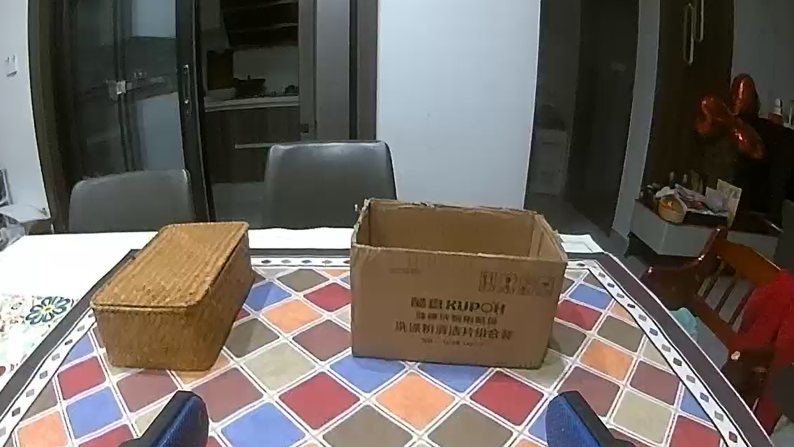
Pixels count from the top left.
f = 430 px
Determine if the woven basket @ (176, 295) sits right or left of the cardboard box @ (455, 281) in the picture. left
The cardboard box @ (455, 281) wider than 10 centimeters? yes
